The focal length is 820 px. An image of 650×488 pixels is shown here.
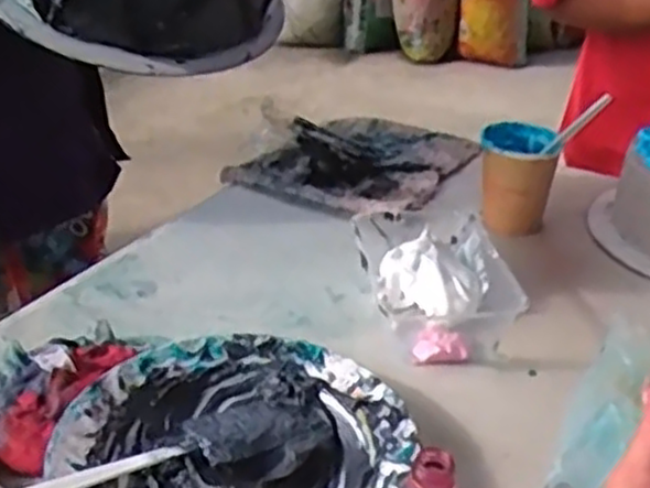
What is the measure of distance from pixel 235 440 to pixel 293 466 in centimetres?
4.0

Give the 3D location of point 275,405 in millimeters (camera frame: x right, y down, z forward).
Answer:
(-33, 110, 554)

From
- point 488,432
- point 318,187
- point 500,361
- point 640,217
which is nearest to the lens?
point 488,432

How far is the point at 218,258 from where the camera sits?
747 mm

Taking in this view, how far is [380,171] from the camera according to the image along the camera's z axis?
886 millimetres

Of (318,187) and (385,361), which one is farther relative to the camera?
(318,187)

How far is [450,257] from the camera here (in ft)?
2.314

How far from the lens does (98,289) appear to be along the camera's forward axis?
27.04 inches

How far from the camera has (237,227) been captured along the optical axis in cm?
80.6

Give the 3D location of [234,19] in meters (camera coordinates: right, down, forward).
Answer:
(-0.067, -0.164, 0.596)

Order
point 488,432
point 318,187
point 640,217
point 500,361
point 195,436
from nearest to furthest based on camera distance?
point 195,436 → point 488,432 → point 500,361 → point 640,217 → point 318,187

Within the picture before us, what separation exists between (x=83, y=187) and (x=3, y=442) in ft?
1.376

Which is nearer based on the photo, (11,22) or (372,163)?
(11,22)

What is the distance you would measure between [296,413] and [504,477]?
0.455ft

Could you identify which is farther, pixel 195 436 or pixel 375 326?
pixel 375 326

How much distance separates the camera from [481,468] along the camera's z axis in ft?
1.750

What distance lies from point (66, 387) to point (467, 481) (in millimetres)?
274

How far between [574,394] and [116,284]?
37.7 centimetres

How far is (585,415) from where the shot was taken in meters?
0.575

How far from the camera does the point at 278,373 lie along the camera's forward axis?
1.889 feet

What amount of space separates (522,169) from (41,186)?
1.566ft

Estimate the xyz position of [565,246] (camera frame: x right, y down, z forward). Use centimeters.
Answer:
(22.9, 0.2, 79.2)

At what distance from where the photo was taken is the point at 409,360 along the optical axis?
63.5 centimetres
